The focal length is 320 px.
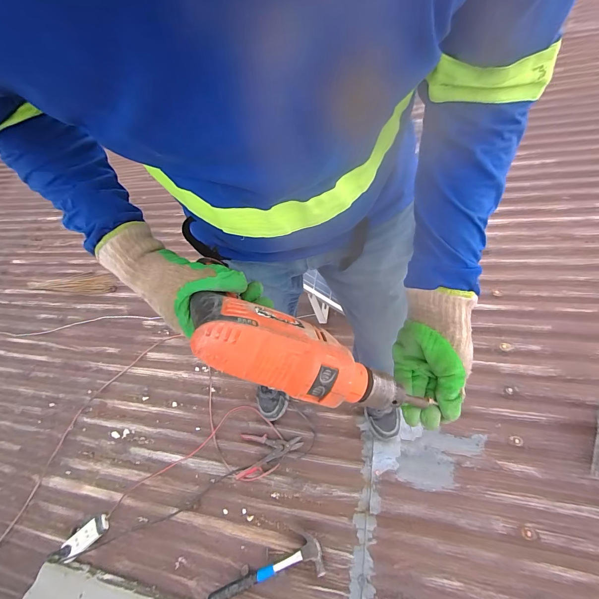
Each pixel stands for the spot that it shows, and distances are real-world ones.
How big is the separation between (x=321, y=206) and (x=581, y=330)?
128.8cm

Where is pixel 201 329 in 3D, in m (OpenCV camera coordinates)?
(-0.085, 0.026, 0.277)

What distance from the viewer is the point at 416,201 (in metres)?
0.358

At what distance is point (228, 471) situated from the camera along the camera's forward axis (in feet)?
3.593

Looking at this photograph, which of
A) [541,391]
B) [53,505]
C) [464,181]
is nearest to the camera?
[464,181]

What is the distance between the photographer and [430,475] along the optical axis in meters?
0.960

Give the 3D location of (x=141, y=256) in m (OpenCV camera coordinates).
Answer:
(-0.172, -0.047, 0.345)

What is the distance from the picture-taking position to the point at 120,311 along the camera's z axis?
5.417ft

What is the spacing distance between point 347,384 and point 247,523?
3.102ft

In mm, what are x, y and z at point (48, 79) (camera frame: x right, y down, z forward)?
(-145, -127, 183)

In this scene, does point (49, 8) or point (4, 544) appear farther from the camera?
point (4, 544)

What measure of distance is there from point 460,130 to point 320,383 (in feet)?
0.903

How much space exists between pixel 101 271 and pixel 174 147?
191.3 centimetres

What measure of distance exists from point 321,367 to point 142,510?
3.801 feet

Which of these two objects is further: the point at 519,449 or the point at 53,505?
the point at 53,505

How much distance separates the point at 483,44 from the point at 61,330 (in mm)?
2033

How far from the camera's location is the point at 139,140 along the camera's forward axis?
22.5 centimetres

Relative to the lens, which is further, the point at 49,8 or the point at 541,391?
the point at 541,391

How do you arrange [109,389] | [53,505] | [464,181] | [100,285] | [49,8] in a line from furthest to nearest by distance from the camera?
[100,285] > [109,389] > [53,505] > [464,181] > [49,8]

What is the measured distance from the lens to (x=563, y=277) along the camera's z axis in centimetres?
121.0

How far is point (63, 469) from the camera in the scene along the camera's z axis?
4.107ft

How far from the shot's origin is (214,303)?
1.006ft

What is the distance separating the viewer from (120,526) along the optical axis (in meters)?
1.067
